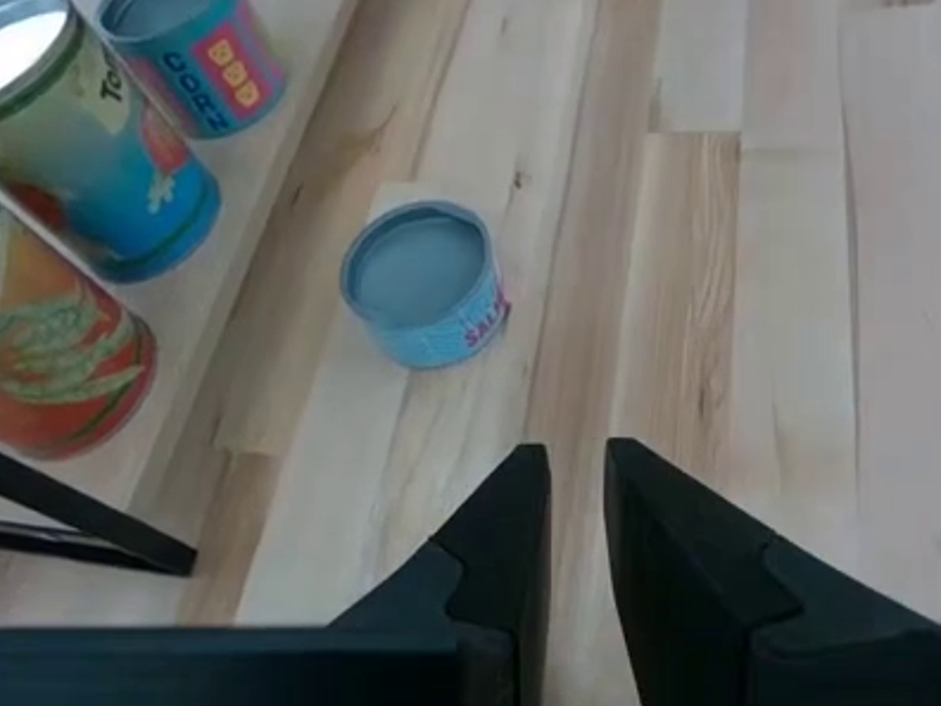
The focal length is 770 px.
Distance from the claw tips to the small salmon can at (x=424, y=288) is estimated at 22.0 centimeters.
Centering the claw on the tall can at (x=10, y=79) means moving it 17.3 centimeters to the left and 5.1 centimeters up.
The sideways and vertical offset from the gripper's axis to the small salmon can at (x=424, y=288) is 4.3 centimeters to the left and 3.4 centimeters down.
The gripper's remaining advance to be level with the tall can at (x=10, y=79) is 16.9 centimeters.
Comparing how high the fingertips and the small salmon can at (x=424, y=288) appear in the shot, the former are lower.
